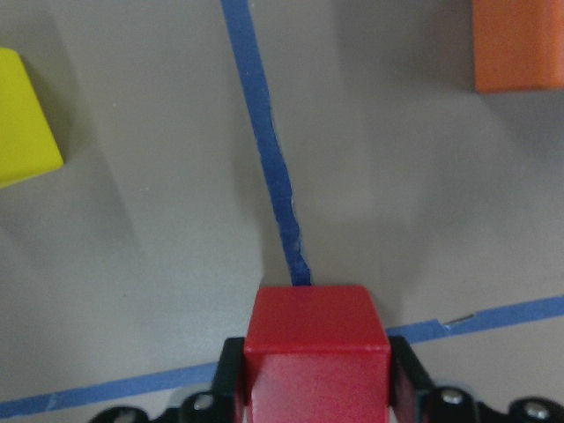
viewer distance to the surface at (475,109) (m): 0.159
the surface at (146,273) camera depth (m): 0.184
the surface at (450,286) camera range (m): 0.177
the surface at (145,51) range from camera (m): 0.161
